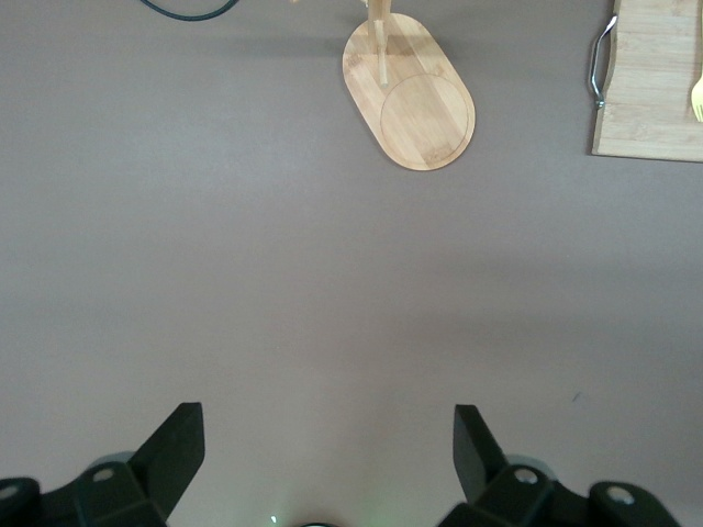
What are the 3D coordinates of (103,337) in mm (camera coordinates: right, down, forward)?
(-388, 107, 652)

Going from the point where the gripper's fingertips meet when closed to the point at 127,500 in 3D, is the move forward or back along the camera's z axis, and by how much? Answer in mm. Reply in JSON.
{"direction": "back", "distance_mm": 72}

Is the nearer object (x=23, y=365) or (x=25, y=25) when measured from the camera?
(x=25, y=25)

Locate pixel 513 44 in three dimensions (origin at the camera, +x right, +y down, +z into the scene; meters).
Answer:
(0.214, -0.303, 0.570)

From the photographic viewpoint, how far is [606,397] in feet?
2.110

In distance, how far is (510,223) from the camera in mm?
608

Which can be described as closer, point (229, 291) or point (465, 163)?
point (465, 163)

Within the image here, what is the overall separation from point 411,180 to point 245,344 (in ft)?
1.137

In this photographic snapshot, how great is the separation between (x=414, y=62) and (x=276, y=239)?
1.016ft

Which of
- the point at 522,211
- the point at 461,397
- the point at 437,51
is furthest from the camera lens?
the point at 461,397

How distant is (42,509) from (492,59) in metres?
0.640

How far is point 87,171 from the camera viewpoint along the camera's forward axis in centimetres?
61.3

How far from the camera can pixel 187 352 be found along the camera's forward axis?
652 millimetres

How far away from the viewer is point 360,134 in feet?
1.951

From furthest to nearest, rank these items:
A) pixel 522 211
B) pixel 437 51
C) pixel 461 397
1. pixel 461 397
2. pixel 522 211
3. pixel 437 51

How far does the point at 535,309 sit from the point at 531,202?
0.512 feet

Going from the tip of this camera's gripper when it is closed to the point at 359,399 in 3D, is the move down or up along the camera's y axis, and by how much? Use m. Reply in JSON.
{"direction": "down", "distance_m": 0.139}

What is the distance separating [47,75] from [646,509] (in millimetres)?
776

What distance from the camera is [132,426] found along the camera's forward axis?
67.4 cm

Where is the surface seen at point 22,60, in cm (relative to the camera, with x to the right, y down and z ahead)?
(-46.5, -29.0, 59.2)

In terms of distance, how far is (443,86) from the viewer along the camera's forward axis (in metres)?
0.571

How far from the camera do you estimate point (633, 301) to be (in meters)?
0.620

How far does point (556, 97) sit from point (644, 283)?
0.977 ft

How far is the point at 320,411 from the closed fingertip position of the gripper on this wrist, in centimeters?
52.3

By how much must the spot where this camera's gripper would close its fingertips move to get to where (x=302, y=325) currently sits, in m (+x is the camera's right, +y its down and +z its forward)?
(-0.068, 0.023, 0.476)

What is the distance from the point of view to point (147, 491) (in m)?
0.112
